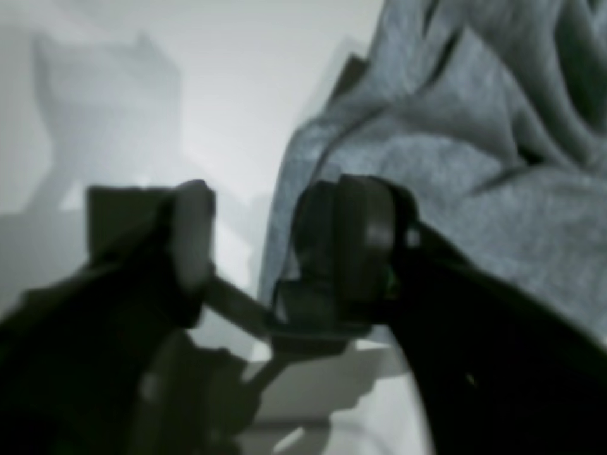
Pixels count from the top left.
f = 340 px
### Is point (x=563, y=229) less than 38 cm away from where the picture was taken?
Yes.

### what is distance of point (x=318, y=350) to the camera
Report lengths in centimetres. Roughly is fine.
Around 14 cm.

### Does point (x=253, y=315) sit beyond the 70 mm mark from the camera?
Yes.

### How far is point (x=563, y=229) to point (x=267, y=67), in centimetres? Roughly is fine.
Around 15 cm.

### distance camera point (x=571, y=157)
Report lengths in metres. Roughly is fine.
Around 0.17 m.

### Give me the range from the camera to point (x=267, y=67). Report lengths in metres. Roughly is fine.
Around 0.13 m.

